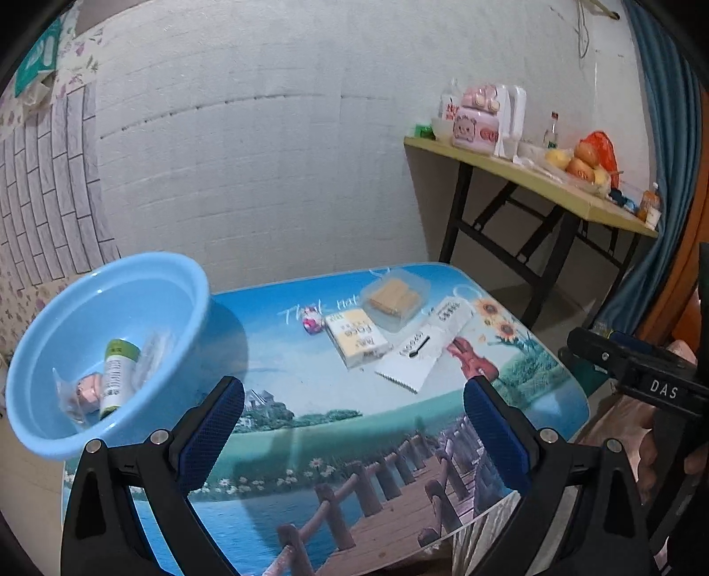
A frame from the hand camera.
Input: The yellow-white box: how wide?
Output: ~4.9cm.
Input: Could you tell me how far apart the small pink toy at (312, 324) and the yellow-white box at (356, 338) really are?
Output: ~5.6cm.
